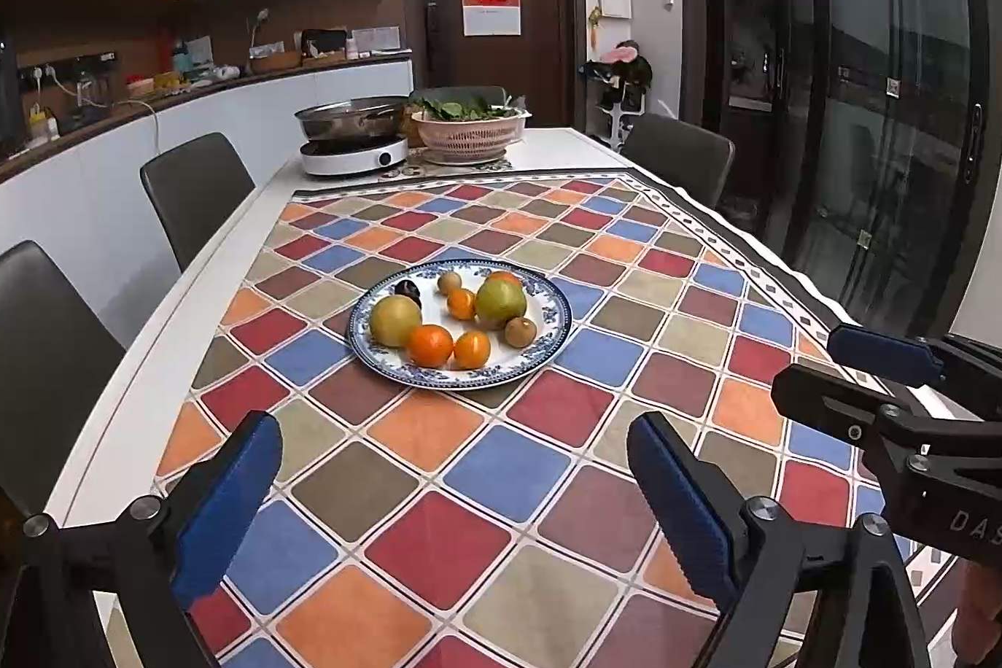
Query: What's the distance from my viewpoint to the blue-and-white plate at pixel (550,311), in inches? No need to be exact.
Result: It's roughly 17 in from the lens.
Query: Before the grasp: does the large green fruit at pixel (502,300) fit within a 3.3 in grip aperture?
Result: yes
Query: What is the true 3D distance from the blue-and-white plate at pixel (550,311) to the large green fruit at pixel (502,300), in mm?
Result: Straight line: 63 mm.
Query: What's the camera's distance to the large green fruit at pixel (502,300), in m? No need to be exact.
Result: Somewhere near 0.40 m.
